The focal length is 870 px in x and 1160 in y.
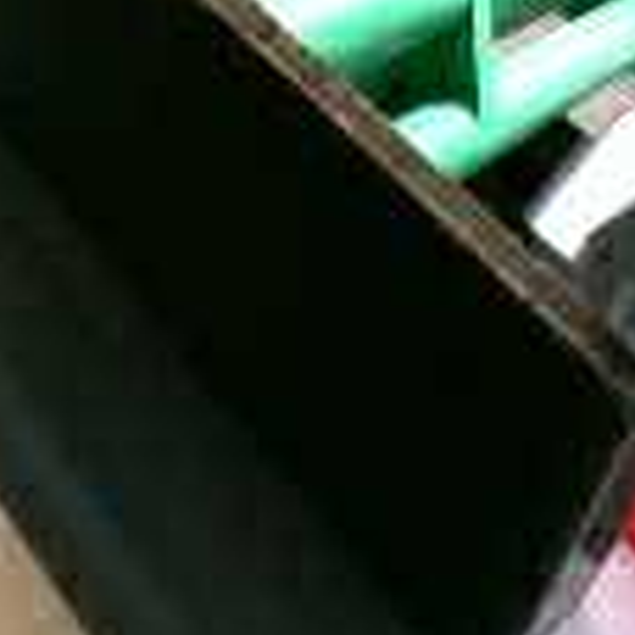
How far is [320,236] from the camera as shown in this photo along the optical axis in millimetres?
97

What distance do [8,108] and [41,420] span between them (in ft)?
0.214

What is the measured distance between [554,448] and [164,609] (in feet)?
0.126

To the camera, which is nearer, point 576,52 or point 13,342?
point 13,342

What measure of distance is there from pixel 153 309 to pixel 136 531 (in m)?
0.047

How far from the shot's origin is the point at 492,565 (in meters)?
0.095

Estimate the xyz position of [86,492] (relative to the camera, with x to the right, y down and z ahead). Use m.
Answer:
(-0.022, 0.013, 0.083)

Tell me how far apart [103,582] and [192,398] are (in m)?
0.045

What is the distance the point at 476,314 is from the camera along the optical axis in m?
0.085

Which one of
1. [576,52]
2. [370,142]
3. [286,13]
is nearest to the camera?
[370,142]

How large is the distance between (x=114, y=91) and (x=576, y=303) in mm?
65

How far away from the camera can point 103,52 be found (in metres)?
0.115

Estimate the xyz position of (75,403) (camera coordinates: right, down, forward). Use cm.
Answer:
(-2.7, 0.7, 9.5)

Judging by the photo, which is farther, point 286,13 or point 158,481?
point 286,13

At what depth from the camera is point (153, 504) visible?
0.295ft

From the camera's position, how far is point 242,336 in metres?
0.113

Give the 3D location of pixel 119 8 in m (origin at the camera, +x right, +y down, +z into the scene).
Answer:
(-0.025, -0.029, 0.110)

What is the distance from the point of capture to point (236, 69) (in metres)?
0.098

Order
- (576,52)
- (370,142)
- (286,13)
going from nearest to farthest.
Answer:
(370,142), (286,13), (576,52)

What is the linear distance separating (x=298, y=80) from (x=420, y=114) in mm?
57

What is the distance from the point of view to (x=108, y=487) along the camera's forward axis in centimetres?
8.6

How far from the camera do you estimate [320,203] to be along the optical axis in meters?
0.095

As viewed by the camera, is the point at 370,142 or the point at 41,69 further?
the point at 41,69
